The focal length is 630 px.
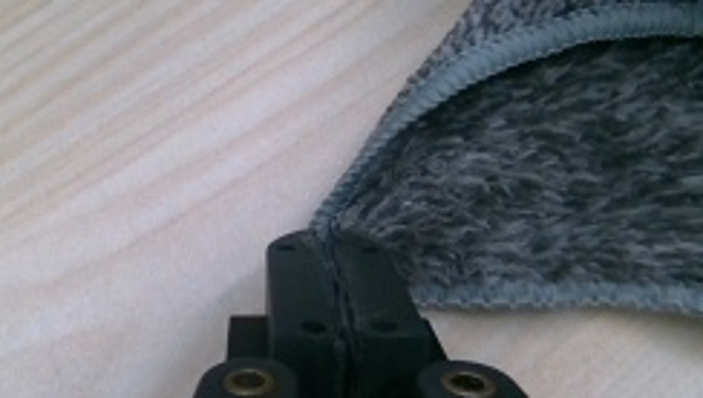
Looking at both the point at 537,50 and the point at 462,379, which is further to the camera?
the point at 537,50

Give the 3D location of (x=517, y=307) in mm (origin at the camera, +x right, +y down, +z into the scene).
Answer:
(25, 17, 101)

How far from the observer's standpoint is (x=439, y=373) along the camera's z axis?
0.074m

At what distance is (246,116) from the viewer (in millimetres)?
137

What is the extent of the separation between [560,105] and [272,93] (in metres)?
0.059

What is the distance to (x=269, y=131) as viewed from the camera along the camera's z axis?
0.136 meters

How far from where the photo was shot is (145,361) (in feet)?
0.359

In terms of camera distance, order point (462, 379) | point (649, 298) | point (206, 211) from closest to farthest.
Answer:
point (462, 379)
point (649, 298)
point (206, 211)

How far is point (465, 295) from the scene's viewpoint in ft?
0.328

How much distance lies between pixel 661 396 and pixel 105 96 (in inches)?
4.95

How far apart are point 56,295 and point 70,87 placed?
5.1 cm

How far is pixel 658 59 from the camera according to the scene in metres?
0.127

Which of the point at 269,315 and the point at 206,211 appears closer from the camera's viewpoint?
the point at 269,315

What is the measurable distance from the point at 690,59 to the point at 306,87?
0.242ft

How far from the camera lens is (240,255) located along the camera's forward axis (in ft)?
0.397

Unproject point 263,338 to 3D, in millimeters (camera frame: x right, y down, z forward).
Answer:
(-12, 19, 84)

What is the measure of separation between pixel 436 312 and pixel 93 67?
0.318 feet

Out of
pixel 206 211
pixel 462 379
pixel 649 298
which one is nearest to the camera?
pixel 462 379

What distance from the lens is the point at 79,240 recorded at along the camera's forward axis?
12.0 centimetres

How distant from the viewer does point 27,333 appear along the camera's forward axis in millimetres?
110

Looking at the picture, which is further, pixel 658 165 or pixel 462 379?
pixel 658 165

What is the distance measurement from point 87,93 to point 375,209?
7.5 cm

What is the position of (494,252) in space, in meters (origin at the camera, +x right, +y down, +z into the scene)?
(0.022, 0.009, 0.104)
